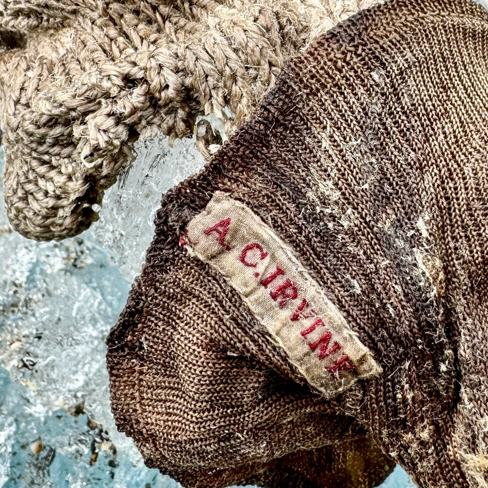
Q: The stitched label edge at (280, 294) closer than 400 millimeters to the lens?
Options: No | Yes
A: Yes
Q: Point (452, 312) closer than 400 millimeters to the lens?
Options: Yes | No
A: Yes
Q: Point (304, 85) closer than 120 millimeters to the lens?
Options: Yes | No
A: No
Q: Point (417, 146) closer than 400 millimeters to the lens?
Options: Yes | No
A: Yes
Q: Point (173, 390) closer than 100 millimeters to the lens?
Options: No | Yes
A: No
Q: What's the as-the-crow-flies distance from the stitched label edge at (280, 294) to point (452, 312)?
Options: 40 millimeters | 73 millimeters | 132 millimeters
A: 40 millimeters
Q: How far is point (173, 390) to point (417, 146)?
Options: 130 millimeters | 83 millimeters
A: 83 millimeters
